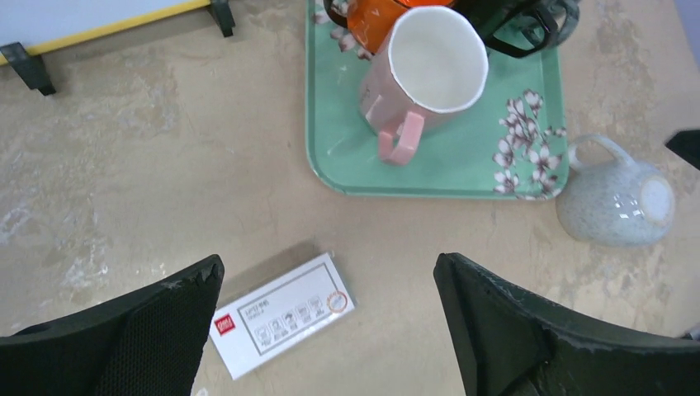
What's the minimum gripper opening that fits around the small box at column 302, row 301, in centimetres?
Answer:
About 5.3 cm across.
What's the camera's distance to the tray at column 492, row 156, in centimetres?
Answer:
Its depth is about 39.9 cm.
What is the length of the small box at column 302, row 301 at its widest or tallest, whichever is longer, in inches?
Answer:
I'd put the small box at column 302, row 301 at 4.3 in.
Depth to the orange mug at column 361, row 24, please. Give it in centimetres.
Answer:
33.8 cm.
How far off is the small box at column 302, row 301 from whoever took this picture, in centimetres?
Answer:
29.0 cm or so.
